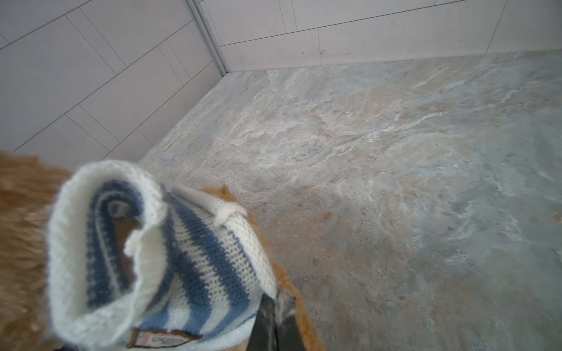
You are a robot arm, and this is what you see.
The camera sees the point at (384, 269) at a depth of 221 mm.
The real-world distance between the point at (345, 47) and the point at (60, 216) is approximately 604 mm.
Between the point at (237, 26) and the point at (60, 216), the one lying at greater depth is the point at (237, 26).
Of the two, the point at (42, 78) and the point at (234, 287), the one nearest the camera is the point at (234, 287).
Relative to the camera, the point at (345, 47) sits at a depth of 494 mm.
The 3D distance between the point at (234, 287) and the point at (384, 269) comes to 200 mm.
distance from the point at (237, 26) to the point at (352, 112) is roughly 483 mm
